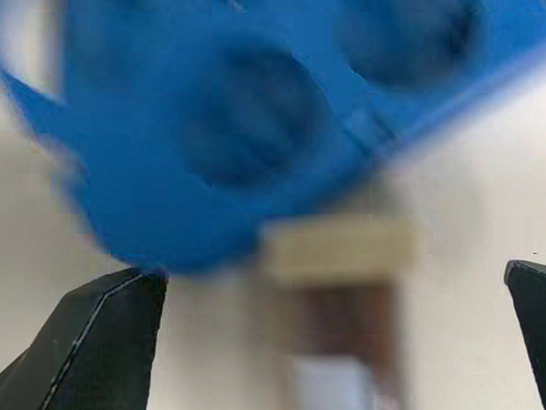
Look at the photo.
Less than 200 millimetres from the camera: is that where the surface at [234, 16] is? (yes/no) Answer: Yes
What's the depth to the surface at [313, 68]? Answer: Approx. 101 millimetres
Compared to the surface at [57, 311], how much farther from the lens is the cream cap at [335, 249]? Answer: Approx. 34 millimetres
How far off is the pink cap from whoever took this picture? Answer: Not in view
